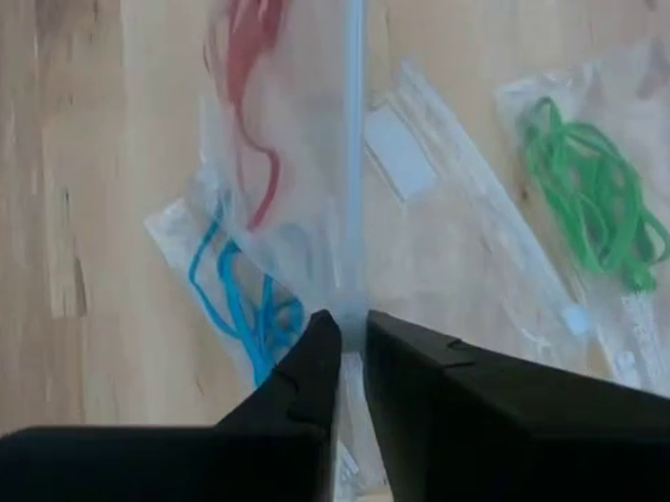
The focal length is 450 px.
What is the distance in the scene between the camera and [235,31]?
0.735ft

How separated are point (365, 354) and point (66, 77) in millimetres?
214

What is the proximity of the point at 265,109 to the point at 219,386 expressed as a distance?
5.41 inches

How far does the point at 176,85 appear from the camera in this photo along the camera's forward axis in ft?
0.723

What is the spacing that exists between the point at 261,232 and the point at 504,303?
12.3 centimetres

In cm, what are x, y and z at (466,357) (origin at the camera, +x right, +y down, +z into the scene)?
(2.0, 1.7, 7.2)

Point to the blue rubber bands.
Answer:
[236, 301]

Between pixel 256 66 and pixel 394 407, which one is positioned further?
pixel 256 66

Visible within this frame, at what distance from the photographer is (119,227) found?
0.214 metres

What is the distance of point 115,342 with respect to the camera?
21.1 cm

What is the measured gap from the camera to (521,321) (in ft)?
0.741

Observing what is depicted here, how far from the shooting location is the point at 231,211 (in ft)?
0.717

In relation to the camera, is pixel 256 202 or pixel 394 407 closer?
pixel 394 407

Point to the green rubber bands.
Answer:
[591,188]

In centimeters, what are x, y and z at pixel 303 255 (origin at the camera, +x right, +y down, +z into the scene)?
(-1.6, 0.2, 22.0)

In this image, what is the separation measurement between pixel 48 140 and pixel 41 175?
1.8cm

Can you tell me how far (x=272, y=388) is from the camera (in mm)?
67

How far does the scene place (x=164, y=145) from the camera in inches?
8.59
